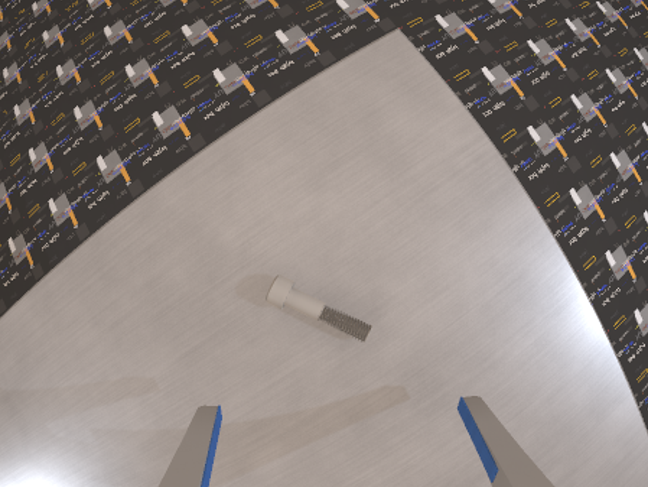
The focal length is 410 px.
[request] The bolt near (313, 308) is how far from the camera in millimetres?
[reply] 157
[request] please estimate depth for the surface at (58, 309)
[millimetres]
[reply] 170
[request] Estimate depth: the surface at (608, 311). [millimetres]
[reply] 1002
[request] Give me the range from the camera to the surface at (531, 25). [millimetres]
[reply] 1083
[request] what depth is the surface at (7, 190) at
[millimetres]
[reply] 1089
